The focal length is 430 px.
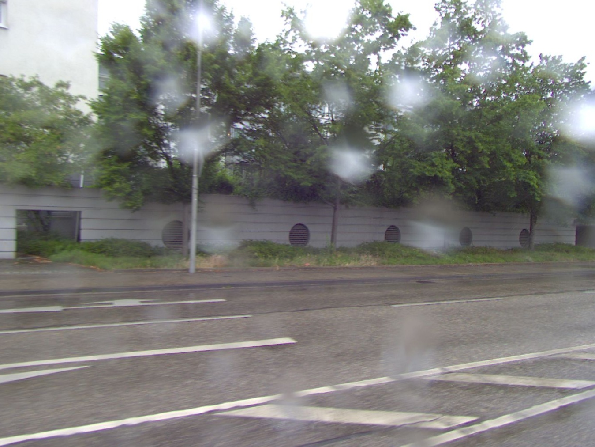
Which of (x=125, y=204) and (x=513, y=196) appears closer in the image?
(x=125, y=204)

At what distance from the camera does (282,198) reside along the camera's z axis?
17068mm

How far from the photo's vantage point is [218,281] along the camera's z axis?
408 inches

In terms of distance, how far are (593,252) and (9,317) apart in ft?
84.0

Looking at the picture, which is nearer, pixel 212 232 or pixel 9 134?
pixel 9 134

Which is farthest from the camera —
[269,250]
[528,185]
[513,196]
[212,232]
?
[513,196]

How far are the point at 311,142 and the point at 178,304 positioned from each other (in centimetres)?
717

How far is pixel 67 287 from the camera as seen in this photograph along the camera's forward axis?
29.1 ft

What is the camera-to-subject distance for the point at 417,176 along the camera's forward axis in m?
16.6

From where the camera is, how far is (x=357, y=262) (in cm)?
1487

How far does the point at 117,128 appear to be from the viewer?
11.1 metres

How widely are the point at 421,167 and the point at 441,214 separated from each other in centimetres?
655

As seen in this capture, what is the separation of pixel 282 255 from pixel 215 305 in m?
3.34

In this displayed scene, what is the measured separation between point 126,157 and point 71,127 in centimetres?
243

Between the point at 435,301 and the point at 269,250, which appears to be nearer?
the point at 435,301

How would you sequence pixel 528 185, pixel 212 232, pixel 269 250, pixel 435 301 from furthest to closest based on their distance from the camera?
pixel 528 185
pixel 212 232
pixel 269 250
pixel 435 301

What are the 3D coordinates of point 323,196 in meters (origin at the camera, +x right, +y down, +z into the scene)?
(1.00, -0.99, 16.73)

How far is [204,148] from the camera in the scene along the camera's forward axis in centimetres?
1290

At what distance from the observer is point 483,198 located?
884 inches

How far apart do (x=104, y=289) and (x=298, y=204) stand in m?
9.55

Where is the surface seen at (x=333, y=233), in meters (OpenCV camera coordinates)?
(1.33, 0.36, 16.30)

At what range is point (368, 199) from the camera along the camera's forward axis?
19.1 meters

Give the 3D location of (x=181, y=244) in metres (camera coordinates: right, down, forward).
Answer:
(-3.58, 0.62, 13.30)
